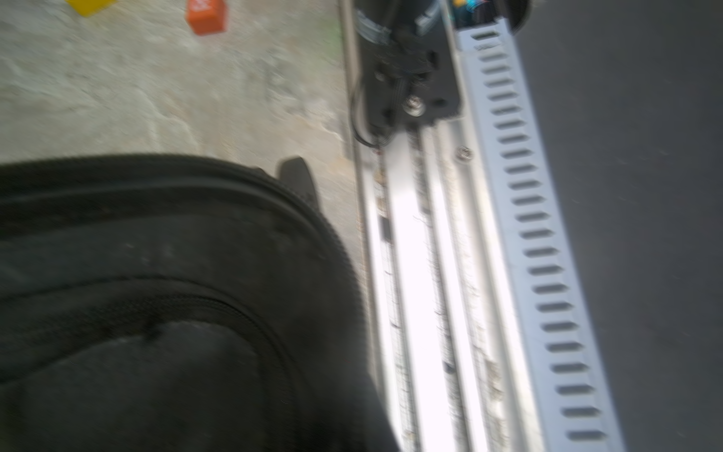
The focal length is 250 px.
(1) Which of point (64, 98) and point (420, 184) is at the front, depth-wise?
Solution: point (420, 184)
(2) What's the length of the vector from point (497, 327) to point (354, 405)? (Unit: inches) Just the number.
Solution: 4.8
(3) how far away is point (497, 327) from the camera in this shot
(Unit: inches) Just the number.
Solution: 6.1
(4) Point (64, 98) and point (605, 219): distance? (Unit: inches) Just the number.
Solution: 18.5
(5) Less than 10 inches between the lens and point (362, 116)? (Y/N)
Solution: Y.
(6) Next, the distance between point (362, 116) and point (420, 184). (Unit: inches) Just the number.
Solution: 2.8
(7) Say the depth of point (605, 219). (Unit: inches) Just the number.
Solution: 6.3
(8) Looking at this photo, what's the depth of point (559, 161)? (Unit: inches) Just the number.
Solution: 6.7
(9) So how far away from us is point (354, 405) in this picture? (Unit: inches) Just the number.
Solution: 2.8
